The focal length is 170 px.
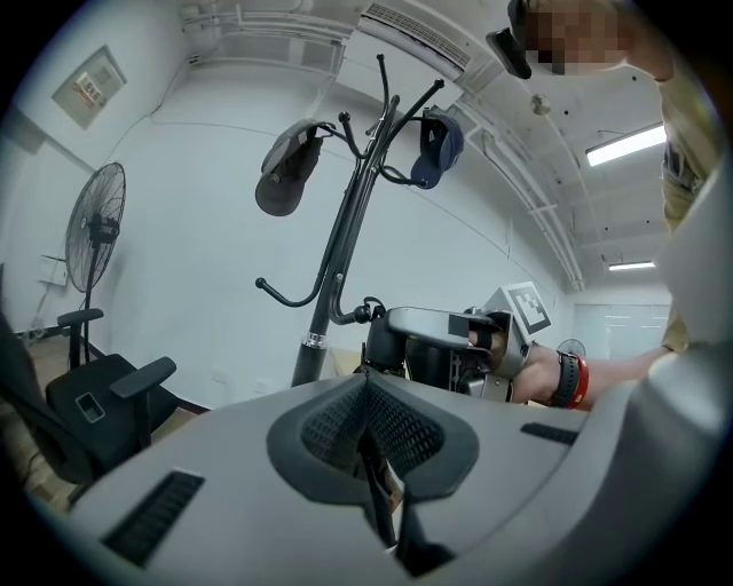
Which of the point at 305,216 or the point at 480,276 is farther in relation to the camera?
the point at 480,276

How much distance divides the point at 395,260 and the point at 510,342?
1.263 m

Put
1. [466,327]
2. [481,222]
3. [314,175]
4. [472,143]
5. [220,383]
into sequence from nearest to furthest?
[466,327]
[220,383]
[314,175]
[472,143]
[481,222]

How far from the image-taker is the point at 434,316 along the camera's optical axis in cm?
15.2

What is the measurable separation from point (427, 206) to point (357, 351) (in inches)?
56.29

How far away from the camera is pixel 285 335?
41.04 inches

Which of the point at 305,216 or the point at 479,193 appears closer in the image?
the point at 305,216

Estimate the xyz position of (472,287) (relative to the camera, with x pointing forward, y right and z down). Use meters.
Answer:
(1.678, 1.126, -0.022)

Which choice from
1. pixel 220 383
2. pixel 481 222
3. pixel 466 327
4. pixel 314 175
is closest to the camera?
pixel 466 327

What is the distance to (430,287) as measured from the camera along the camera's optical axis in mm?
1469

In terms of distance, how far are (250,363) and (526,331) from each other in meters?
1.298

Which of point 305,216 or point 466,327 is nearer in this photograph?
point 466,327

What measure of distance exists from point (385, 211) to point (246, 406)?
1.481 metres

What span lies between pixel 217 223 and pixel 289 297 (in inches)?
28.08

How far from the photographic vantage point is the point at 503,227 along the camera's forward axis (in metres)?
1.975

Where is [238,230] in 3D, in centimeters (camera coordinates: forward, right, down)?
(95.7, -83.6, -39.0)

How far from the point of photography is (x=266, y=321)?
1005mm

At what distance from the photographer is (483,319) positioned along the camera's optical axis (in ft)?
0.484

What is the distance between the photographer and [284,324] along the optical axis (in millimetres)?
1043

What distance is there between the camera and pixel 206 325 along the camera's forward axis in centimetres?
86.5

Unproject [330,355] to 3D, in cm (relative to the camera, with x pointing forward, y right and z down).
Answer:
(107.0, -23.2, 42.5)

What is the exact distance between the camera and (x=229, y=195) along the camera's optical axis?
3.053 ft

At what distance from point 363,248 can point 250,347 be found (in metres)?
1.033
